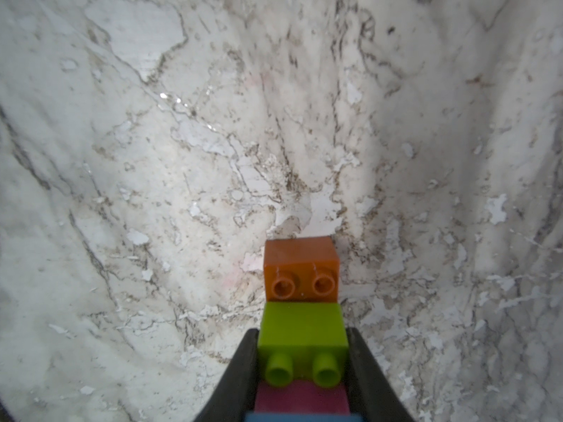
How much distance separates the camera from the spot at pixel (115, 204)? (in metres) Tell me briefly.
Around 0.106 m.
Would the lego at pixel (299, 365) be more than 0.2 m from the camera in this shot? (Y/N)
N.
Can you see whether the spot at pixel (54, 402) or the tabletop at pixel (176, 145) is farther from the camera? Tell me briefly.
Looks like the spot at pixel (54, 402).
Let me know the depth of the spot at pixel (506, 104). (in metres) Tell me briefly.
Approximately 0.094 m.
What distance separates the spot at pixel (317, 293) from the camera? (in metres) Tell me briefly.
Somewhere near 0.093 m.
